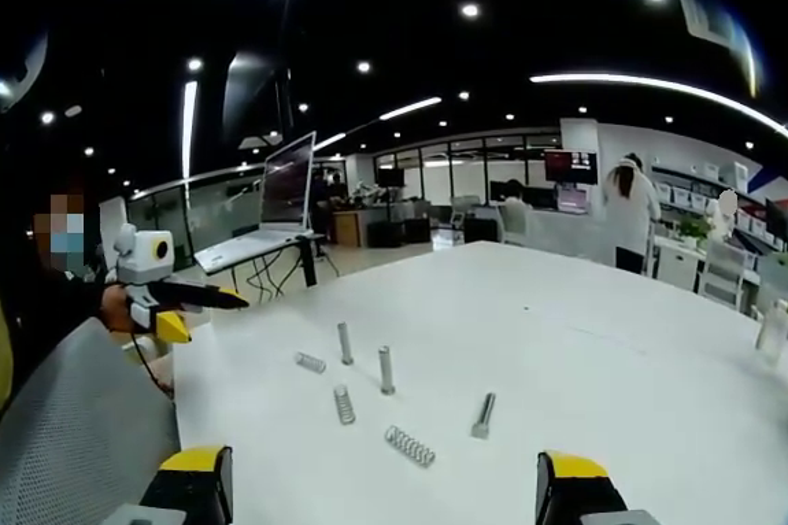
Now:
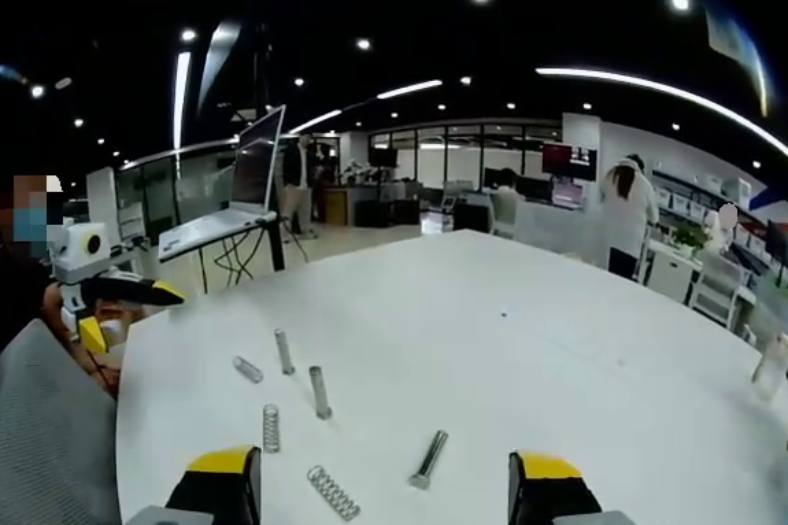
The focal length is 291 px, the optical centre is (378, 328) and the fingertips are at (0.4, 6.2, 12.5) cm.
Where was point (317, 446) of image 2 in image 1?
[387, 414]
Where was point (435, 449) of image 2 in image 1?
[488, 407]
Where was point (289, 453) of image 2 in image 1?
[363, 422]
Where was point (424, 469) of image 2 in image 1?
[481, 422]
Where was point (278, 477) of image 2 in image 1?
[358, 441]
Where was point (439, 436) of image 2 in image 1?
[489, 398]
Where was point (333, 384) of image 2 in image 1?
[391, 368]
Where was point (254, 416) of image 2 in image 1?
[323, 397]
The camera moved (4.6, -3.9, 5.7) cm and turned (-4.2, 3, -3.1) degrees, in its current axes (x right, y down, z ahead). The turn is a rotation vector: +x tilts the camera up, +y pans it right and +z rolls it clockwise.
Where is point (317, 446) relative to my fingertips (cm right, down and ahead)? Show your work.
Same point in image 1: (387, 414)
Lens distortion: too large to triangulate
Estimated depth ~ 24.6 cm
Right of the camera ~ -5.6 cm
Down from the camera ~ 10.8 cm
Offset = (right, down, depth) - fingertips = (-5.6, 10.8, 24.6) - (0.4, 6.2, 12.5) = (-6.0, 4.6, 12.1) cm
Would the fingertips close on that exact spot? no
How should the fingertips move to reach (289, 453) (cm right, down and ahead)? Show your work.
Same point in image 1: (363, 422)
Lens distortion: too large to triangulate
Estimated depth ~ 23.8 cm
Right of the camera ~ -8.0 cm
Down from the camera ~ 11.3 cm
Offset = (right, down, depth) - fingertips = (-8.0, 11.3, 23.8) - (0.4, 6.2, 12.5) = (-8.4, 5.1, 11.3) cm
Would the fingertips close on that exact spot? no
